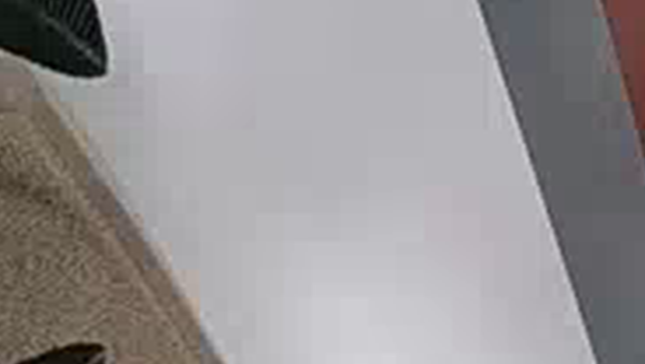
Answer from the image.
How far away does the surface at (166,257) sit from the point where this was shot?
~26.4cm.

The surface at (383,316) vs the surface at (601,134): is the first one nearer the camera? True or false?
True.

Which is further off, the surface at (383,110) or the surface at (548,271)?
The surface at (548,271).

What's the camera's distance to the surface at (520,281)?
~37.2cm.

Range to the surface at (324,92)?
~30.3cm.

